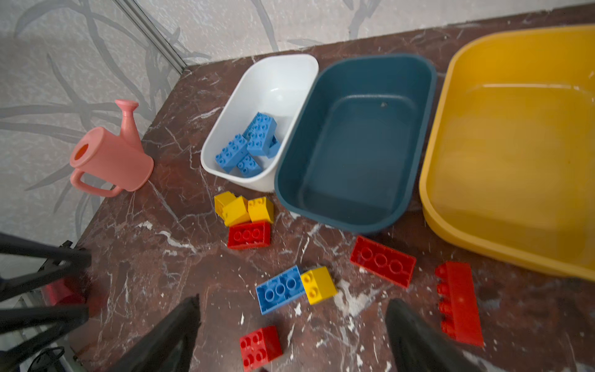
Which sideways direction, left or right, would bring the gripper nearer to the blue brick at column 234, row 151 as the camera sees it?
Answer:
left
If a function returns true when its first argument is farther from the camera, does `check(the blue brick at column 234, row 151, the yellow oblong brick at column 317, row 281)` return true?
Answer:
yes
